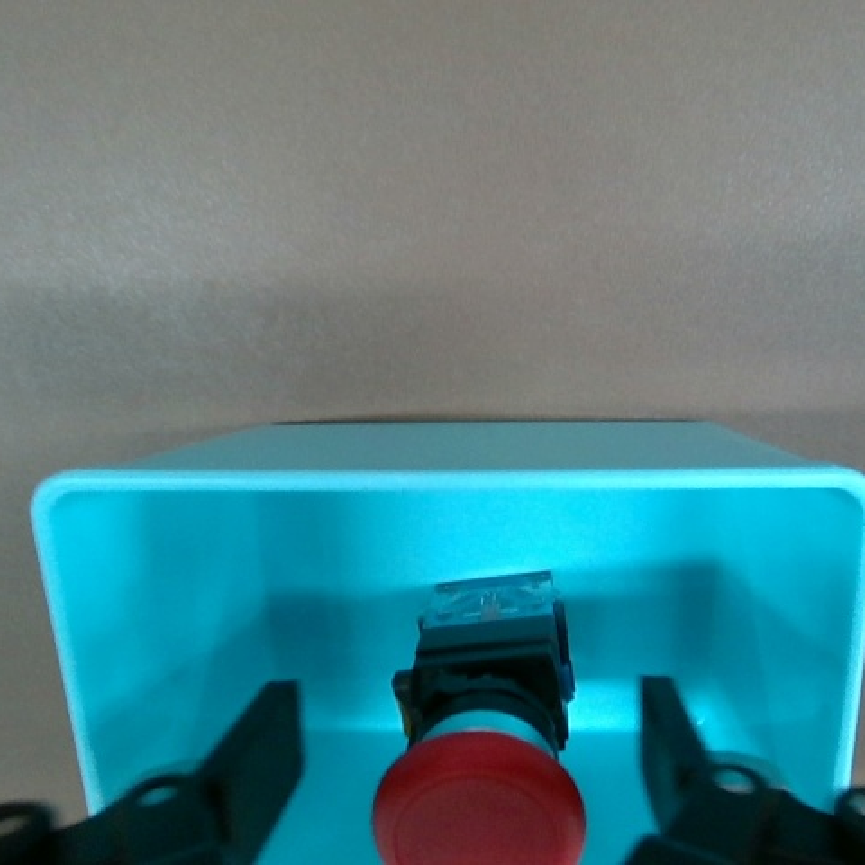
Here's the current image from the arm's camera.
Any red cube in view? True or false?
false
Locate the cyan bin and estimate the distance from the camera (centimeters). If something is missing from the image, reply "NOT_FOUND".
x=456, y=483, 12 centimetres
